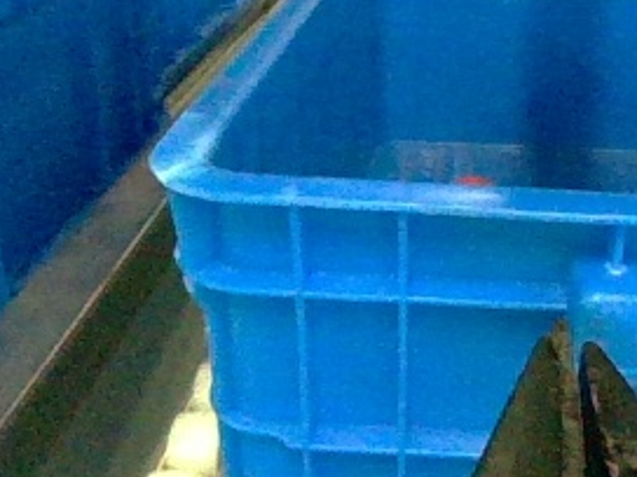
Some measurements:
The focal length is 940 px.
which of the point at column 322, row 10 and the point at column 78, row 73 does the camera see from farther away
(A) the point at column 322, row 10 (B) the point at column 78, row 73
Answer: B
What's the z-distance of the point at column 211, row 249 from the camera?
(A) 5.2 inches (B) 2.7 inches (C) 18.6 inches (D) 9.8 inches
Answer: D
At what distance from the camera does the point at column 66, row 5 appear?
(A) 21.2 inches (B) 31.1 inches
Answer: A
